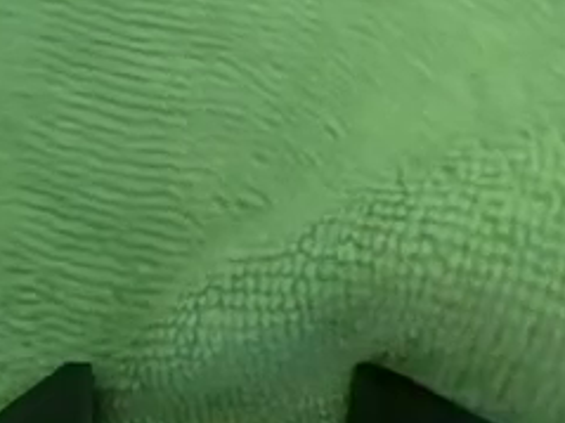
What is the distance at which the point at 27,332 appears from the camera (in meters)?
0.103

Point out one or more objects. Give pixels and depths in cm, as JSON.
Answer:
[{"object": "towel", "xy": [225, 402], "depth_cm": 10.4}]

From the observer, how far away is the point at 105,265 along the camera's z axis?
10.4 cm

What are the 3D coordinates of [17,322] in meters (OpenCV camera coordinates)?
(-0.037, 0.015, 0.103)

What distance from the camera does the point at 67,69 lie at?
106mm

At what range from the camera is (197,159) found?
0.348 feet

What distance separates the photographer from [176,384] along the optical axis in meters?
0.103

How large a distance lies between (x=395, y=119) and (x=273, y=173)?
0.71 inches

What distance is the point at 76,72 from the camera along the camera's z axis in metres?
0.106

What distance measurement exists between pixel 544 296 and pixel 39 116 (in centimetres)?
7.3

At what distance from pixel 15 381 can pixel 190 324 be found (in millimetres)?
26

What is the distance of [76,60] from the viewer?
10.6 cm

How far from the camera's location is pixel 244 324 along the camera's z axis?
103 mm

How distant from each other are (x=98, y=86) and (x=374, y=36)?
0.126ft

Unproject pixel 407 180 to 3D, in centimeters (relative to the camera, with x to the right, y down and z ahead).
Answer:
(1.6, -0.4, 10.7)
